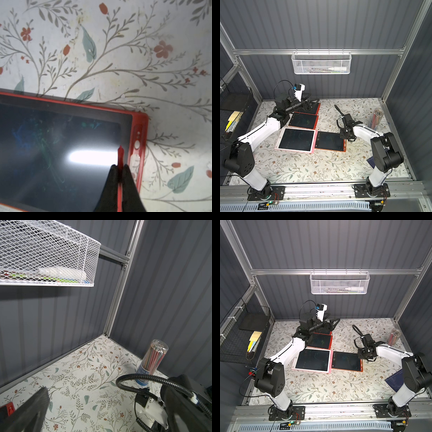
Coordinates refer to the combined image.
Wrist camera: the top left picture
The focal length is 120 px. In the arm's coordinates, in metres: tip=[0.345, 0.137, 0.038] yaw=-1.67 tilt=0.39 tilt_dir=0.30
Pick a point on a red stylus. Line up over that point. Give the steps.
Red stylus: pixel (120, 153)
Where the gripper would land: (126, 154)
Gap right in the image ≈ -0.002 m
Gap up in the image ≈ 0.011 m
Image right, in the arm's axes = (cos(yaw), sin(yaw)) = (cos(-1.67), sin(-1.67)) = (-0.099, -0.995)
Image up, in the arm's axes = (-sin(yaw), cos(yaw)) = (0.995, -0.099)
Move = gap right × image right + gap up × image up = -0.002 × (-0.099, -0.995) + 0.011 × (0.995, -0.099) = (0.011, 0.001) m
Target = tip + move = (0.345, 0.137) + (0.011, 0.001) = (0.356, 0.138) m
Length of the move = √(0.011² + 0.001²) = 0.011 m
Lined up to begin with (within 0.02 m)? 0.011 < 0.02, so yes
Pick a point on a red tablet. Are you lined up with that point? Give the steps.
Red tablet: pixel (30, 146)
Where the gripper would land: (126, 154)
Gap right in the image ≈ -0.113 m
Gap up in the image ≈ -0.002 m
Image right, in the arm's axes = (cos(yaw), sin(yaw)) = (cos(-1.67), sin(-1.67)) = (-0.099, -0.995)
Image up, in the arm's axes = (-sin(yaw), cos(yaw)) = (0.995, -0.099)
Move = gap right × image right + gap up × image up = -0.113 × (-0.099, -0.995) + (-0.002) × (0.995, -0.099) = (0.009, 0.113) m
Target = tip + move = (0.345, 0.137) + (0.009, 0.113) = (0.354, 0.250) m
Length of the move = √(0.009² + 0.113²) = 0.113 m
Lined up (within 0.02 m)? 0.113 ≥ 0.02, so no
